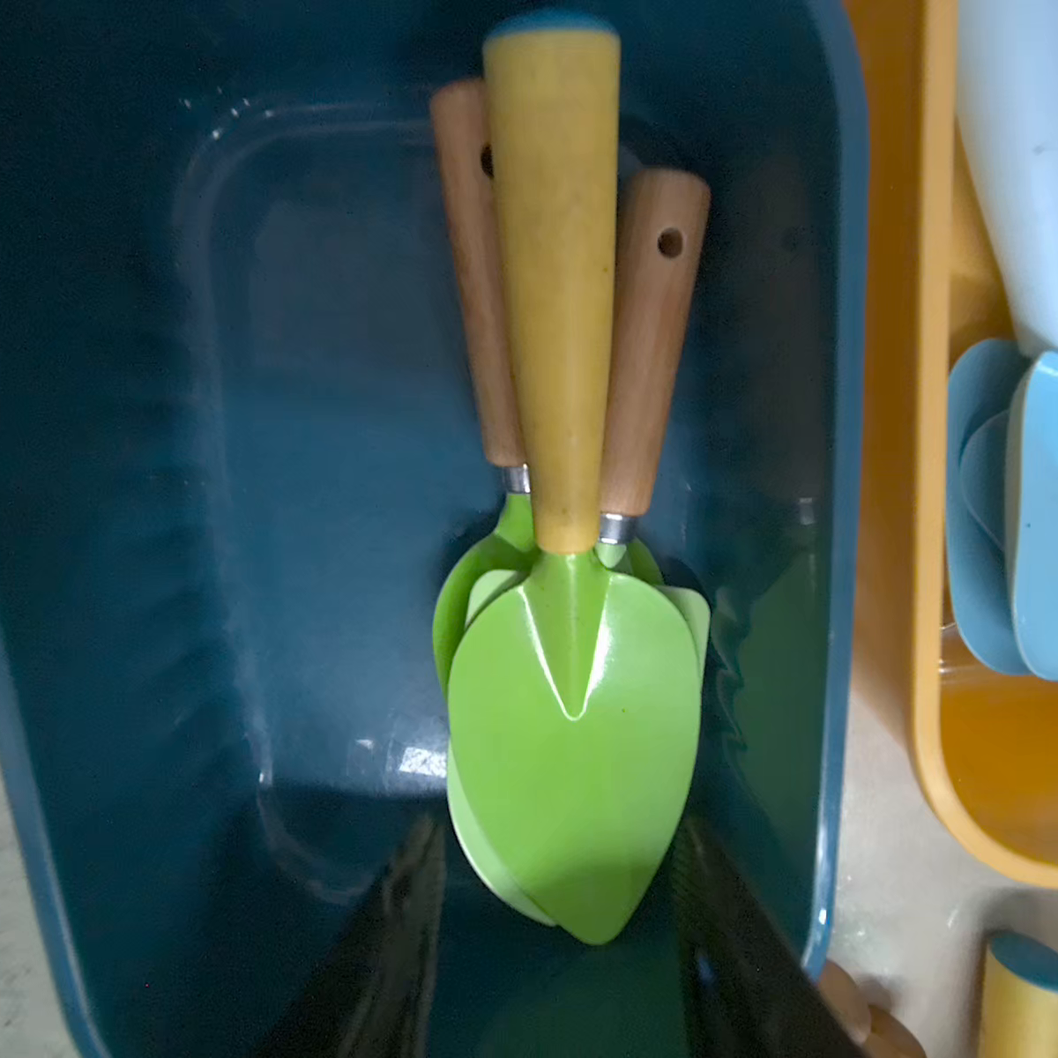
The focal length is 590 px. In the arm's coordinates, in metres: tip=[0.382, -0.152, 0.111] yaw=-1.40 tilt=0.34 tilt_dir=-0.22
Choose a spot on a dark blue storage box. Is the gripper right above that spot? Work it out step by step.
Dark blue storage box: at (21, 459)
Spot straight below the gripper: (540, 678)
Offset right in the picture ≈ -0.097 m
Offset up in the picture ≈ 0.057 m
Picture right, in the arm's axes = (cos(yaw), sin(yaw)) = (cos(-1.40), sin(-1.40)) = (0.170, -0.985)
Picture up, in the arm's axes = (-sin(yaw), cos(yaw)) = (0.985, 0.170)
Move = offset right * picture right + offset up * picture up = -0.097 * (0.170, -0.985) + 0.057 * (0.985, 0.170) = (0.040, 0.105) m
Target = tip + move = (0.382, -0.152) + (0.040, 0.105) = (0.422, -0.047) m
Length of the move = sqrt(0.040^2 + 0.105^2) = 0.112 m
Lined up (within 0.02 m)? 0.112 >= 0.02, so no
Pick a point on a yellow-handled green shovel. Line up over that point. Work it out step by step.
Yellow-handled green shovel: at (559, 320)
Spot straight below the gripper: (540, 678)
Offset right in the picture ≈ 0.003 m
Offset up in the picture ≈ 0.083 m
Picture right, in the arm's axes = (cos(yaw), sin(yaw)) = (cos(-1.40), sin(-1.40)) = (0.170, -0.985)
Picture up, in the arm's axes = (-sin(yaw), cos(yaw)) = (0.985, 0.170)
Move = offset right * picture right + offset up * picture up = 0.003 * (0.170, -0.985) + 0.083 * (0.985, 0.170) = (0.082, 0.011) m
Target = tip + move = (0.382, -0.152) + (0.082, 0.011) = (0.464, -0.141) m
Length of the move = sqrt(0.082^2 + 0.011^2) = 0.083 m
Already lined up (within 0.02 m)? 0.083 >= 0.02, so no
